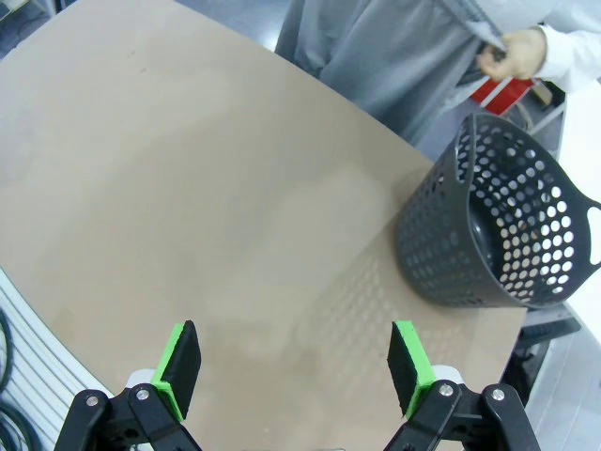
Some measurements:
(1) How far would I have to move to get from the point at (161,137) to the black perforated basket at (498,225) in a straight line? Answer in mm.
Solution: 569
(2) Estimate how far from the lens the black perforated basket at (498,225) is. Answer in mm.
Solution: 517
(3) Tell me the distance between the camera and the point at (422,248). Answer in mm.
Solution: 404
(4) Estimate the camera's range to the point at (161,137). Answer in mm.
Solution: 483
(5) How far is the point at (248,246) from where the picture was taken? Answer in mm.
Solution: 460
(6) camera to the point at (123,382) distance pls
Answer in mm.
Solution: 373
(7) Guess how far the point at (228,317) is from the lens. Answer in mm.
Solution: 428
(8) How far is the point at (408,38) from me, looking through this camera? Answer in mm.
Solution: 451
